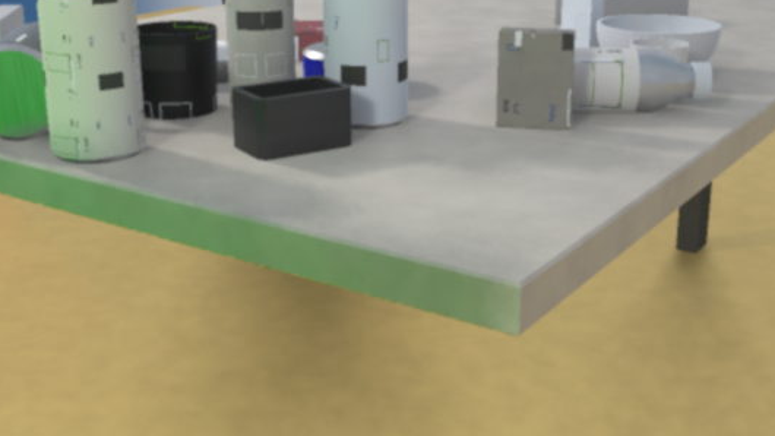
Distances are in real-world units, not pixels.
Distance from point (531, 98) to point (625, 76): 8 cm
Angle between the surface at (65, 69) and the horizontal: 90 degrees
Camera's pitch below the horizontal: 20 degrees
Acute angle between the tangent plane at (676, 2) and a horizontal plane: 90 degrees
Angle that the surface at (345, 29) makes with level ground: 90 degrees
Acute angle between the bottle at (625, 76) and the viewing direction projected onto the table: 87 degrees
